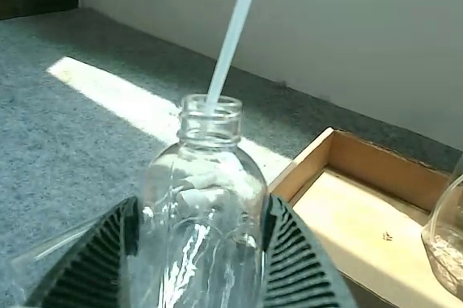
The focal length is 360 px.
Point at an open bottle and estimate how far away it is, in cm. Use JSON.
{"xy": [203, 209], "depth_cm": 11.3}
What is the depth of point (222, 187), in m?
0.11
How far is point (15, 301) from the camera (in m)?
0.22
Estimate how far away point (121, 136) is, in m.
0.37
